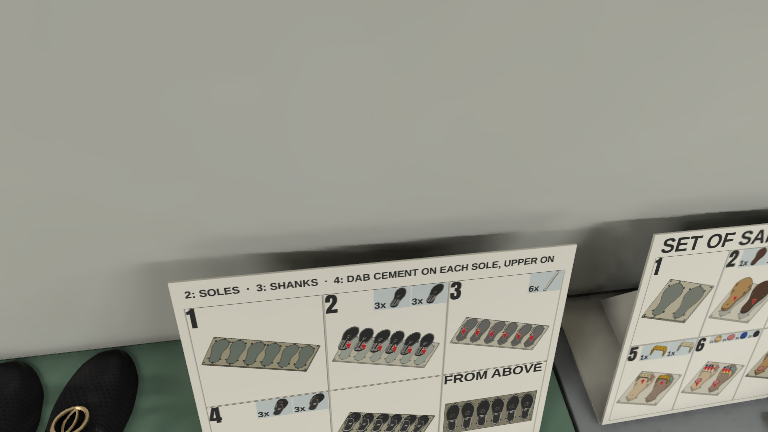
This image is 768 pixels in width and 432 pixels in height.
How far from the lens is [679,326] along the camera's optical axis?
0.590 meters

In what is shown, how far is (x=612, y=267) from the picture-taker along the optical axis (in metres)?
0.708

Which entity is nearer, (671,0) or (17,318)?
(671,0)

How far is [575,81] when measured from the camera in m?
0.378

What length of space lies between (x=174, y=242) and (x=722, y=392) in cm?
76.5

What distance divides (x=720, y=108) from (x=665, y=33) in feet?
0.453

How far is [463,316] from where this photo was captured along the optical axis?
0.515 metres

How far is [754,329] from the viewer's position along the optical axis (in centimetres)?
62.0

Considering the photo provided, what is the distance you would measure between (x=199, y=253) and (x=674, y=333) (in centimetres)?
59.2

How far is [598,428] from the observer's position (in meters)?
0.649

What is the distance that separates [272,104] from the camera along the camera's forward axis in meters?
0.348

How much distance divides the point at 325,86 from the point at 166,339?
1.656 feet

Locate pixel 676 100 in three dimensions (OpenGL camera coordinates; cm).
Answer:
(26.4, 10.4, -41.7)

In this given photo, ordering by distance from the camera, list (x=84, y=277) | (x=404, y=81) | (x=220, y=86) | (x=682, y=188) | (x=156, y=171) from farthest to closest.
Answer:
(x=682, y=188)
(x=84, y=277)
(x=156, y=171)
(x=404, y=81)
(x=220, y=86)

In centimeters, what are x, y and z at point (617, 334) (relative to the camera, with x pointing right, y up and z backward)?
(36.8, -18.7, -72.6)

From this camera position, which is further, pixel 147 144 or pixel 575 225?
pixel 575 225

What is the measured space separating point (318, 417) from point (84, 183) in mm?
351

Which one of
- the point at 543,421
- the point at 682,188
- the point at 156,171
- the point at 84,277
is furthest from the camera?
the point at 543,421

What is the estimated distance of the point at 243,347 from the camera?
47.9 cm

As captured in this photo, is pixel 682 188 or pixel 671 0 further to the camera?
pixel 682 188

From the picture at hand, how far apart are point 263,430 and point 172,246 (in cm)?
23.6

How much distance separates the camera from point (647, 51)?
364mm

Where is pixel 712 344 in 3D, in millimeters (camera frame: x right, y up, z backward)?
(440, -172, -617)
